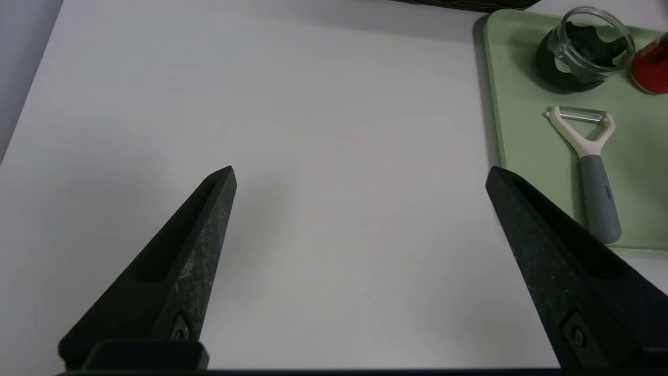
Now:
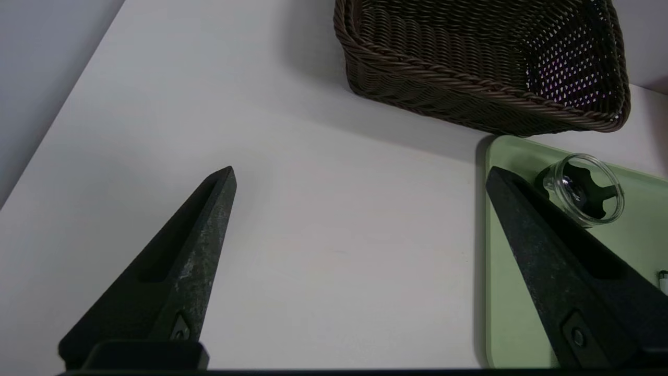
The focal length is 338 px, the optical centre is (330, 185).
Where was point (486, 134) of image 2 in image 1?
[481, 15]
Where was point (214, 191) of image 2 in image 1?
on the gripper
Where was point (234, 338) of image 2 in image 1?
[258, 227]
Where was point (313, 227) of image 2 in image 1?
[318, 120]
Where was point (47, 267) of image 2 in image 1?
[68, 185]
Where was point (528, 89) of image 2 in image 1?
out of view
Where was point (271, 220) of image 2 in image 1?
[276, 118]
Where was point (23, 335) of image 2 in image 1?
[60, 245]
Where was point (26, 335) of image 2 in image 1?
[63, 245]
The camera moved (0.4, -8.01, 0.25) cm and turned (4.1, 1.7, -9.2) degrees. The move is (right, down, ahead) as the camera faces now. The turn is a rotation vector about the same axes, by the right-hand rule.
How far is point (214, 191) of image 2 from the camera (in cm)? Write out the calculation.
Match in image 1: it moves with the camera, so can't triangulate
Depth: about 10.8 cm
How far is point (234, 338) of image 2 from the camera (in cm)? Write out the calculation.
Match in image 1: (258, 227)
Lens distortion: small
Corrected for the turn = (258, 227) rotated by (-4.1, -1.7, 9.2) degrees = (239, 239)
Shift in y = 239 - 338 = -99 px
Pixels from centre = 239 - 185 = 54 px
Depth = (focal length * move down - pixels from centre * move ahead) / shift = (338 * (-8.01) - 54 * 0.25) / (-99) = (-2707.38 - 13.5) / (-99) = -2720.88 / (-99) = 27.5 cm
